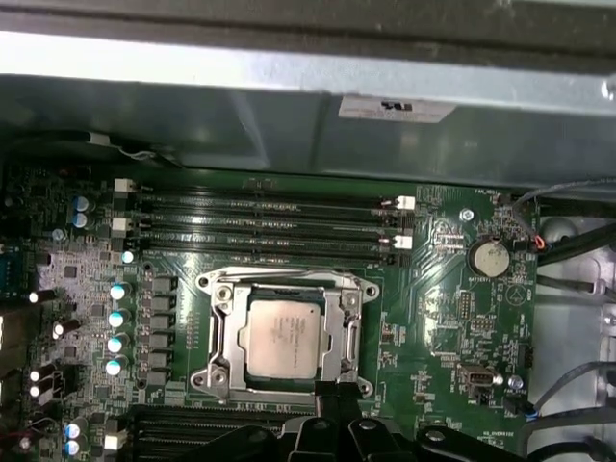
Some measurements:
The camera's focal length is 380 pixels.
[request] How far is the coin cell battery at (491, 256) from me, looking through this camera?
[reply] ~0.212 m
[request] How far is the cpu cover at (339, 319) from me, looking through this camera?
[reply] ~0.208 m
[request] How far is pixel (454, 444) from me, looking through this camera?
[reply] ~0.101 m
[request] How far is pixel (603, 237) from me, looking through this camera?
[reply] ~0.225 m
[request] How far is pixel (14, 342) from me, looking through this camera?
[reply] ~0.194 m
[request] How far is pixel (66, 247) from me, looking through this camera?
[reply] ~0.212 m
